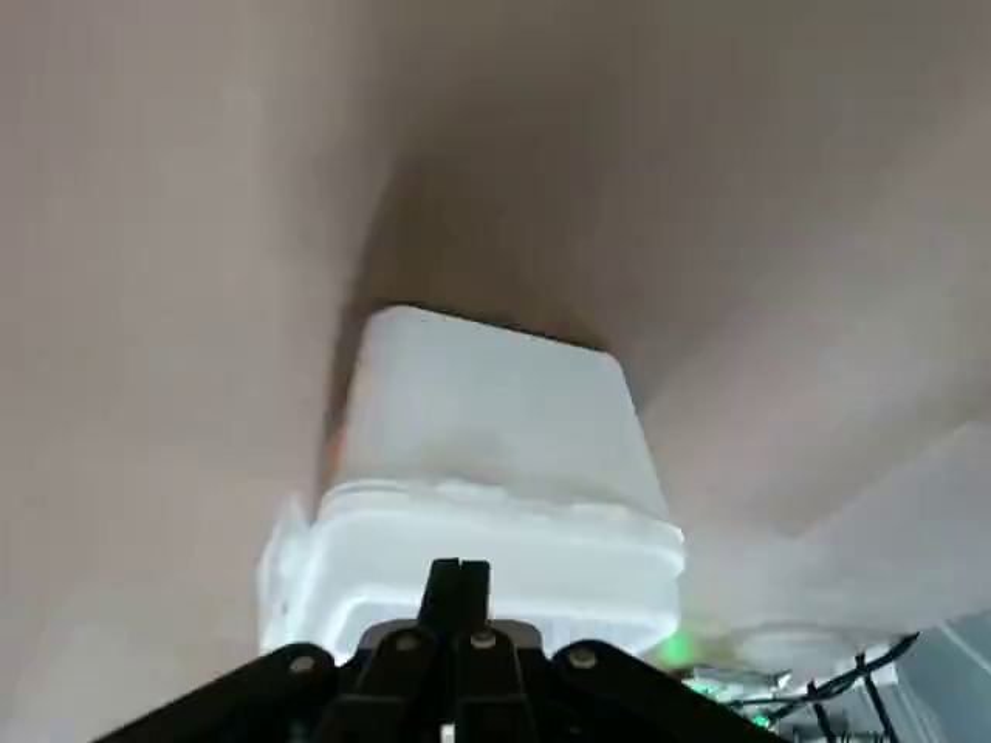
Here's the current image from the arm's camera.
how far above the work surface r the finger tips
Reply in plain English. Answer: The drop is 5.8 in.
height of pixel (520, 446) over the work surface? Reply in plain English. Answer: Its height is 3.0 in.
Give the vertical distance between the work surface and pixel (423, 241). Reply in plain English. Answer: It's 0.0 in up.
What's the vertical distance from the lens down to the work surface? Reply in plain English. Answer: The camera is at 8.3 in.
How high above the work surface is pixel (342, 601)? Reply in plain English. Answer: Its height is 5.4 in.
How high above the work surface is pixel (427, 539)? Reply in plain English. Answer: Its height is 4.7 in.
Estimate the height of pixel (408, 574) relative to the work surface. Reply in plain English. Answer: Its height is 5.1 in.
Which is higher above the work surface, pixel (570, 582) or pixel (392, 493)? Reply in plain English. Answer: It's pixel (570, 582).
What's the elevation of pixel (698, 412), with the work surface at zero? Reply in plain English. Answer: Its height is 0.0 in.
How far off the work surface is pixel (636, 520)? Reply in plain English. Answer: It's 4.0 in up.
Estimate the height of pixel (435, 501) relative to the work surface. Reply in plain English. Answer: Its height is 4.2 in.
